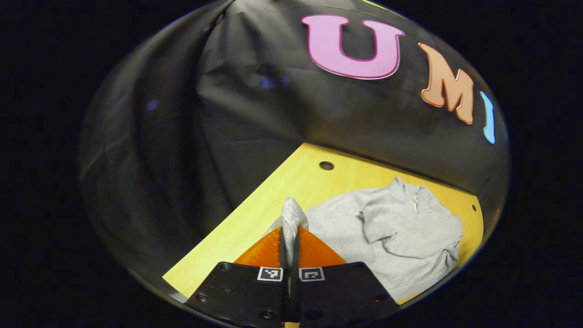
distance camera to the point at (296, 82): 39.3 cm
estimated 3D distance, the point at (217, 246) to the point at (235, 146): 46.0 cm
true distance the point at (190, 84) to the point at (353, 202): 67.0 cm
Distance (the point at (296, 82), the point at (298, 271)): 49.6 cm
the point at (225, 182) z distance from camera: 69.2 cm
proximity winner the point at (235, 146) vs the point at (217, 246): The point at (217, 246)
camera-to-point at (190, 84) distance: 35.0 cm
